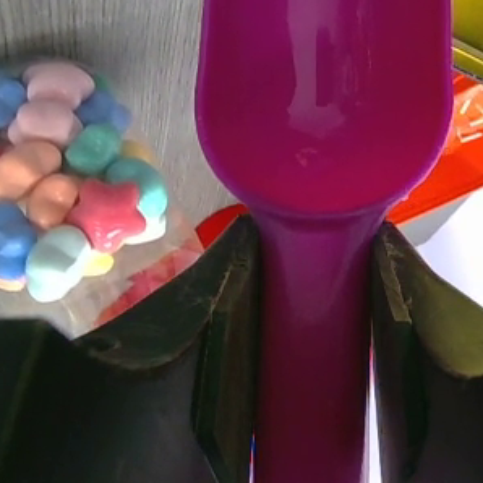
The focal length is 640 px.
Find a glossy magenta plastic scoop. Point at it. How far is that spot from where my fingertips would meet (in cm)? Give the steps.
Where the fingertips would meet: pixel (317, 228), depth ≈ 14.9 cm
Glossy magenta plastic scoop: pixel (324, 102), depth ≈ 11.9 cm
Ahead = object depth - fingertip depth = 11.9 - 14.9 = -3.0 cm
Right of the fingertips ≈ 0.2 cm
Down from the fingertips ≈ -2.7 cm
Total distance = √(ahead² + right² + down²) = √((-3.0)² + 0.2² + (-2.7)²) = 4.0 cm
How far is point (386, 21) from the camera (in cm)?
12.2
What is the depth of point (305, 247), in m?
0.120
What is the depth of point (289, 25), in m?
0.120
